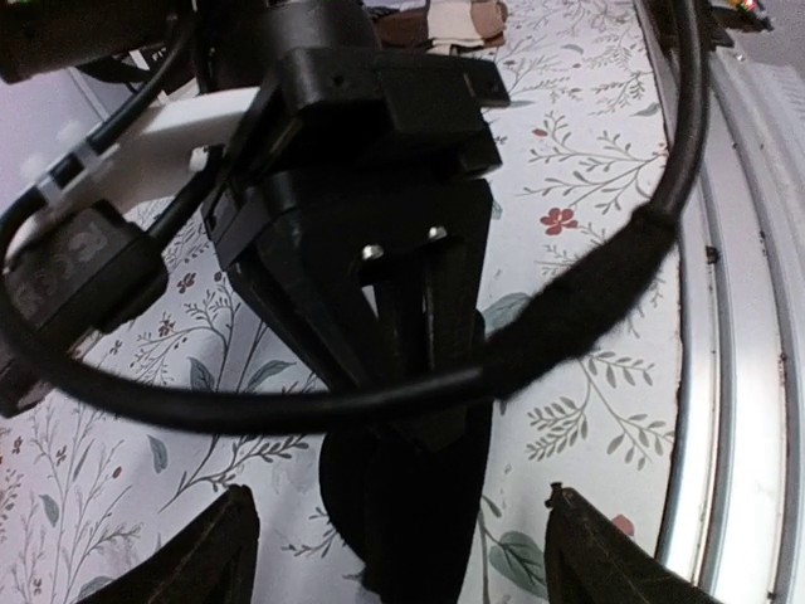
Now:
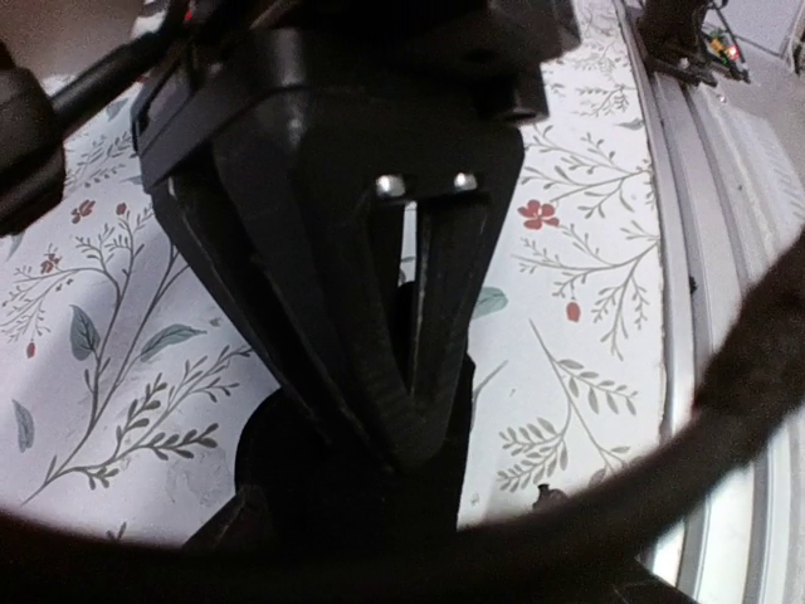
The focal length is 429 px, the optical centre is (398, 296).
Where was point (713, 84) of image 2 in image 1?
[730, 45]
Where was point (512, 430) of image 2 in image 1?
[538, 410]
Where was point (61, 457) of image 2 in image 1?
[190, 472]
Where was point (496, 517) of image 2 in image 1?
[526, 482]
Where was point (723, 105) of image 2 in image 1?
[742, 63]
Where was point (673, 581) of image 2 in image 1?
[695, 536]
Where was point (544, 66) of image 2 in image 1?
[561, 73]
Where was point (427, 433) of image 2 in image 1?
[446, 412]
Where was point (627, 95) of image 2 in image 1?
[642, 81]
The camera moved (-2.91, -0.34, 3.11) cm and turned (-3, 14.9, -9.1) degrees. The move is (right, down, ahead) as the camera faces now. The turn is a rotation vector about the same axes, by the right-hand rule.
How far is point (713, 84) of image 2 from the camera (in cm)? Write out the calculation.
In image 1: (730, 45)
Lens distortion: too large to triangulate
Depth ≈ 26.5 cm
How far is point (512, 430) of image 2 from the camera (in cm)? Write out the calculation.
In image 1: (538, 410)
Lens distortion: too large to triangulate
Depth ≈ 12.0 cm
